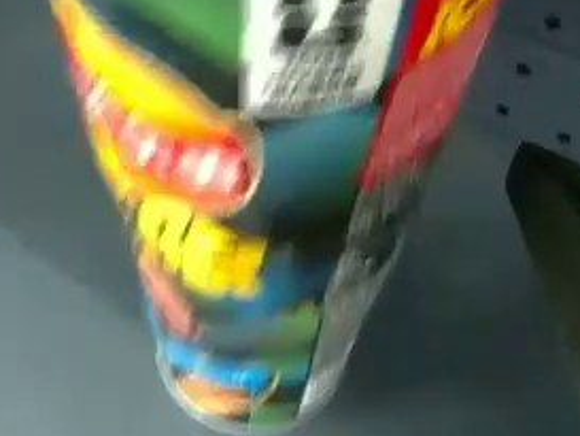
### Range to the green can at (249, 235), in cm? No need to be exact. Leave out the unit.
11

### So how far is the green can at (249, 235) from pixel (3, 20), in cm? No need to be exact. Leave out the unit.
28

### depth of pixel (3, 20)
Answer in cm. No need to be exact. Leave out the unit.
34

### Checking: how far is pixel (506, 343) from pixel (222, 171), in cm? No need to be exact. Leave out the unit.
19

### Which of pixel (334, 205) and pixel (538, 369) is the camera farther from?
pixel (538, 369)

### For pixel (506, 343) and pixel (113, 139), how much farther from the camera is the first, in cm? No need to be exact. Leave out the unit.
16

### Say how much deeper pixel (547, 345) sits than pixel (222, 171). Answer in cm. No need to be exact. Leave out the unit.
17

